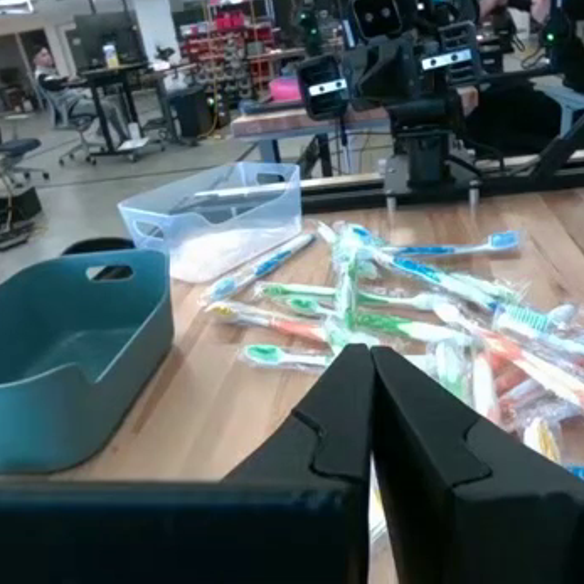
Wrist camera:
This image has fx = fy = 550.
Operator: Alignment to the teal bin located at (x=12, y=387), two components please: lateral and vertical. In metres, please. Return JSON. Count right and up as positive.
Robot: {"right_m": -0.186, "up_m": -0.104}
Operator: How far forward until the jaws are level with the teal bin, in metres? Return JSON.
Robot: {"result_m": 0.172}
